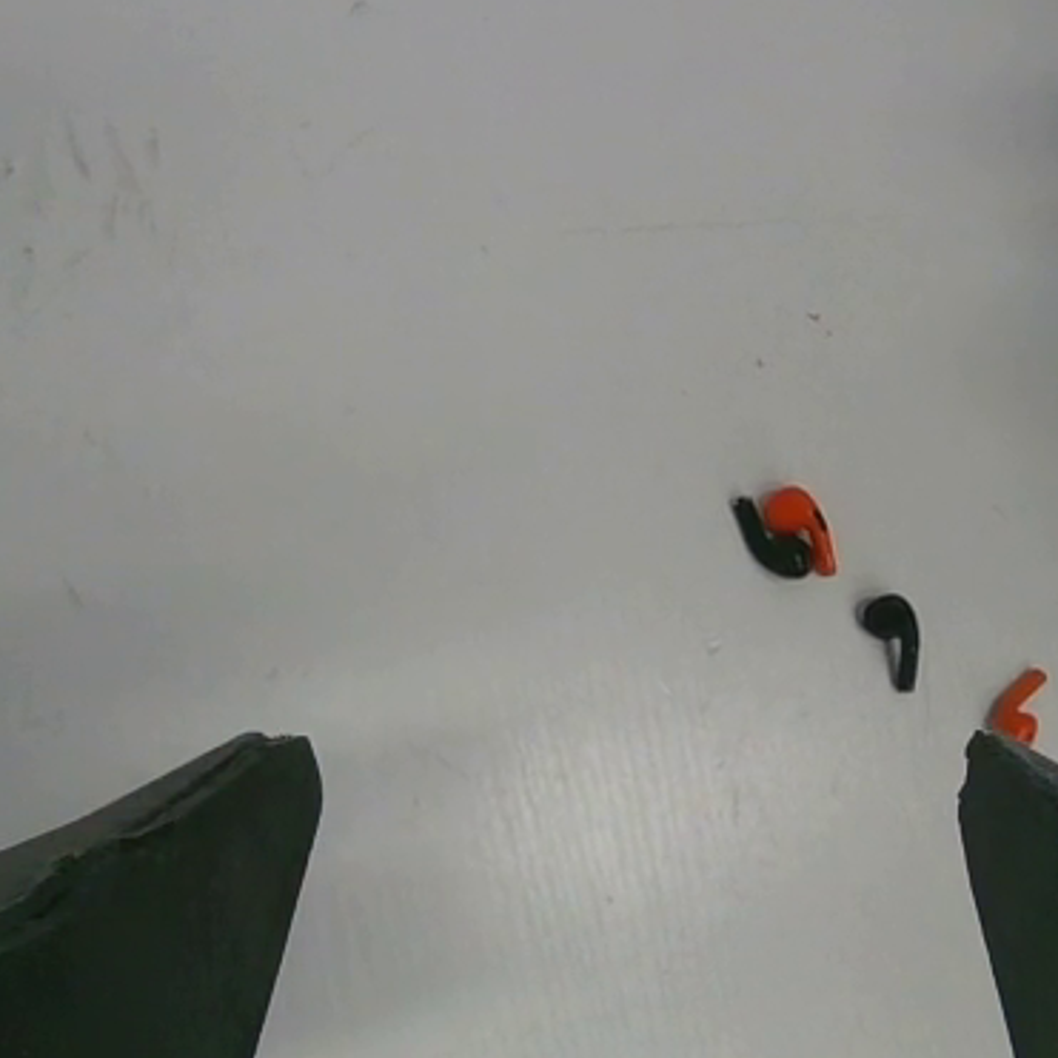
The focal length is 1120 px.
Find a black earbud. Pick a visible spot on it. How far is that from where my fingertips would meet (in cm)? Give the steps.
Where the fingertips would meet: at (629, 757), depth ≈ 14.9 cm
Black earbud: at (891, 617), depth ≈ 36.5 cm
Forward = object depth - fingertip depth = 36.5 - 14.9 = 21.6 cm
Right of the fingertips ≈ 8.6 cm
Down from the fingertips ≈ -1.9 cm
Straight-line distance = √(forward² + right² + down²) = √(21.6² + 8.6² + (-1.9)²) = 23.3 cm
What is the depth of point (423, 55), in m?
0.35
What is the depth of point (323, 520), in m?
0.32
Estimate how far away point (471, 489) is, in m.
0.34
